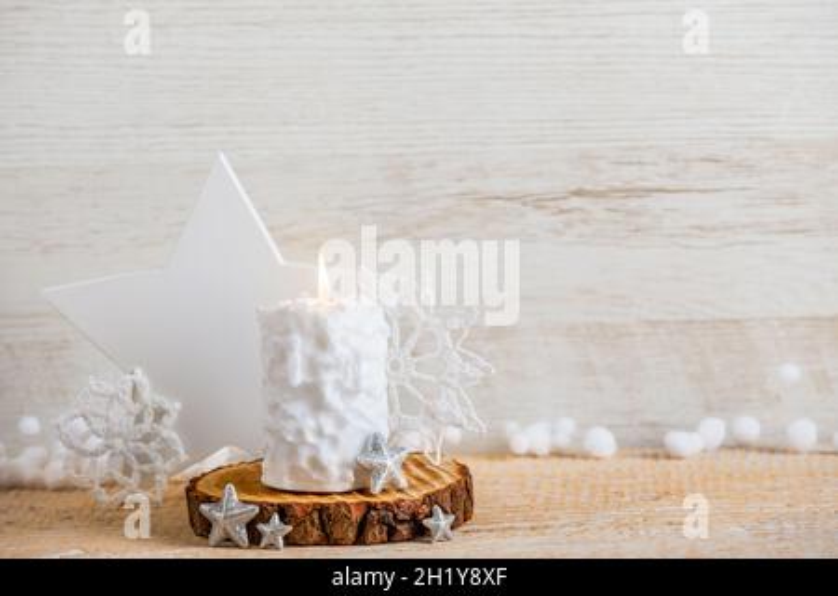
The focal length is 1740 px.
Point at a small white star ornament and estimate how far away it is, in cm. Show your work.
Pixel: (198, 315)
Opposite edges: (187, 449), (228, 162)
Apparent span = sqrt((228 - 187)**2 + (449 - 162)**2) = 290 px
True span ~ 16.7 cm
Depth = focal length * true span / apparent span = 1740 * 16.7 / 290 = 100.2 cm
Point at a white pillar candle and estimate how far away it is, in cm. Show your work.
Pixel: (321, 392)
Opposite edges: (311, 490), (330, 302)
Apparent span = sqrt((330 - 311)**2 + (490 - 302)**2) = 189 px
True span ~ 9.7 cm
Depth = focal length * true span / apparent span = 1740 * 9.7 / 189 = 89.3 cm
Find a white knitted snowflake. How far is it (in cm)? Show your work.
Pixel: (432, 375)
Opposite edges: (432, 308), (432, 459)
Apparent span = 459 - 308 = 151 px
True span ~ 8.6 cm
Depth = focal length * true span / apparent span = 1740 * 8.6 / 151 = 99.1 cm
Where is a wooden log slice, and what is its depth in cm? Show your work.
Pixel: (343, 507)
Opposite edges: (187, 503), (473, 500)
Apparent span = sqrt((473 - 187)**2 + (503 - 500)**2) = 286 px
True span ~ 14.4 cm
Depth = focal length * true span / apparent span = 1740 * 14.4 / 286 = 87.6 cm
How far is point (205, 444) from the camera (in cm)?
101.5
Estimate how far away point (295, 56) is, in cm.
105.5
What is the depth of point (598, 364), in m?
1.075
